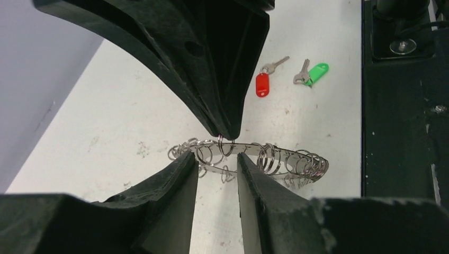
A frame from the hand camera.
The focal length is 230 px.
1. To keep a napkin apart from the bright green tag at pixel (319,71), which side of the photo, left or right, should it be placed on?
left
2. If the bright green tag at pixel (319,71) were pushed sideways toward the image's middle, would it go right or left?
left
